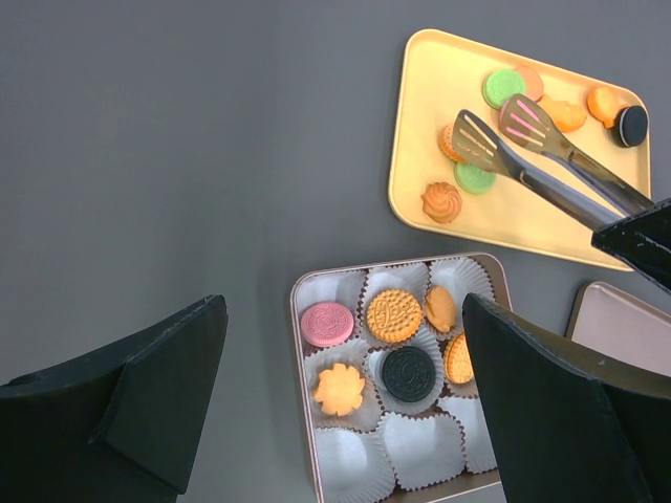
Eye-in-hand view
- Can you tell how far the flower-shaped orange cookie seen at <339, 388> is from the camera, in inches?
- around 13.4 inches
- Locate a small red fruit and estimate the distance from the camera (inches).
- I can't see the small red fruit here.
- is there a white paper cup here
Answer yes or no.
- yes
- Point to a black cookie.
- <408, 373>
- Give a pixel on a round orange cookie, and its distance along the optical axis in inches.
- <394, 315>, 13.8 inches
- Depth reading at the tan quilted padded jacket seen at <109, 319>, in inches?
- I can't find the tan quilted padded jacket in this picture.
